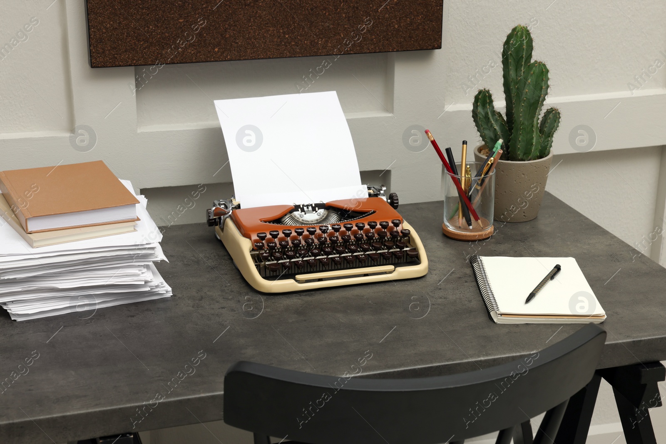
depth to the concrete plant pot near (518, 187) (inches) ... 64.6
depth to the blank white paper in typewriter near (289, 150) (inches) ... 63.4
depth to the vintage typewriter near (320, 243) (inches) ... 57.2
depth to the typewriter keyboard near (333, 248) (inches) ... 57.4
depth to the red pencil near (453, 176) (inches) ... 62.6
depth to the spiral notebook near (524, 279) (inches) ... 56.6
